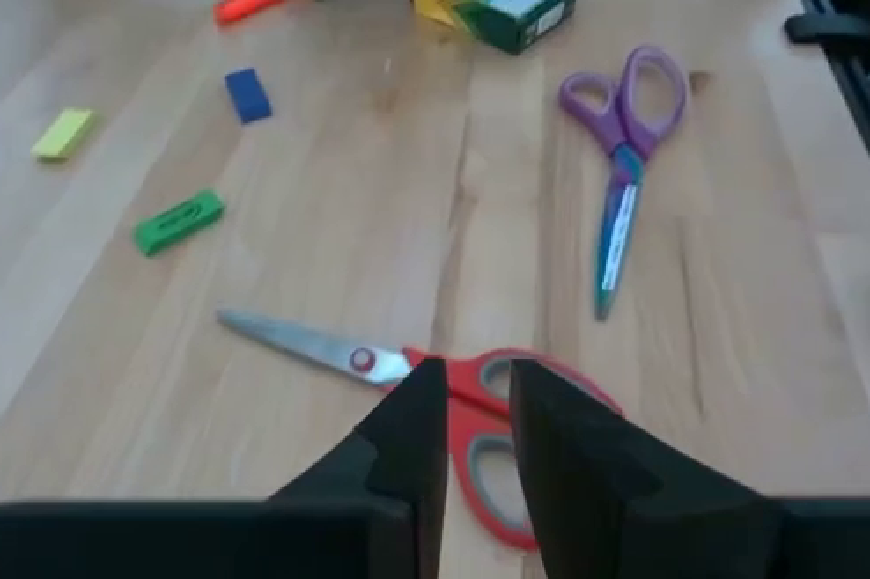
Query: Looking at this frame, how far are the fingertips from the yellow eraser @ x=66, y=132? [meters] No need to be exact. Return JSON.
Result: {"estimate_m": 0.37}
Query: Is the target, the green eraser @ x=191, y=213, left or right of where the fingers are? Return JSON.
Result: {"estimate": "left"}
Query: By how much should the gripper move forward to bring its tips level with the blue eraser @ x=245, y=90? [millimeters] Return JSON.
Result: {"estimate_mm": 304}
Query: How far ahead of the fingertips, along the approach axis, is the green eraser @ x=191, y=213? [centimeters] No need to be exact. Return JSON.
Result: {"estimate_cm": 21}
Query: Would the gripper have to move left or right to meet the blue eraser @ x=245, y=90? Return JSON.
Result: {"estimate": "left"}
